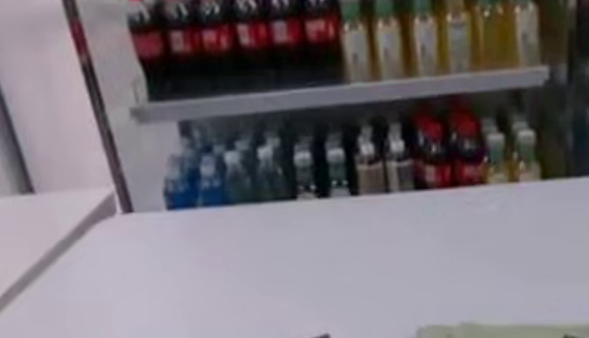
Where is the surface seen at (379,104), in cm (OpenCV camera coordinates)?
(21.8, -16.4, 153.3)

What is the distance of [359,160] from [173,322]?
102.6 cm

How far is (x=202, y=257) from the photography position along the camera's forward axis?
45.5 centimetres

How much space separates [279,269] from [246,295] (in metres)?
0.033

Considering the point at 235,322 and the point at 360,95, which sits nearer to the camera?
the point at 235,322

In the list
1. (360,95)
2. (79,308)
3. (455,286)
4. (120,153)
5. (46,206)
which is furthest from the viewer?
(120,153)

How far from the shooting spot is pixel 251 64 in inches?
52.97

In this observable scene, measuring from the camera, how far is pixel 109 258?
1.566 ft

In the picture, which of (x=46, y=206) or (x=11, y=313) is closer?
(x=11, y=313)

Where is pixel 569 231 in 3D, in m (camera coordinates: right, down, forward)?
(0.194, 0.044, 0.397)

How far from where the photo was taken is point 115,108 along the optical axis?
53.25 inches

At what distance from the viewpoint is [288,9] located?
1293mm

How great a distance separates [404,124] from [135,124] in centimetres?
64.3

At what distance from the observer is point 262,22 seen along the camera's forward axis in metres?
1.305

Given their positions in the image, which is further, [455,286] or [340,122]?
[340,122]

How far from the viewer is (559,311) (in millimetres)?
315

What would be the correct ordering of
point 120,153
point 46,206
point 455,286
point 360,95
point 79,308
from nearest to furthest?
point 455,286 → point 79,308 → point 46,206 → point 360,95 → point 120,153

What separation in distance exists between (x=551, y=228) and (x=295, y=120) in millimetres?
1199

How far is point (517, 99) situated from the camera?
4.747 ft

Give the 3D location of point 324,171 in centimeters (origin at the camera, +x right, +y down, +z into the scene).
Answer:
(7.3, 0.7, 141.1)

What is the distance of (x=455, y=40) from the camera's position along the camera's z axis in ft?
4.111

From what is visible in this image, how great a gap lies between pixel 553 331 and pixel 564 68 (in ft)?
3.272

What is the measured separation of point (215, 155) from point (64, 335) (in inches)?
42.88
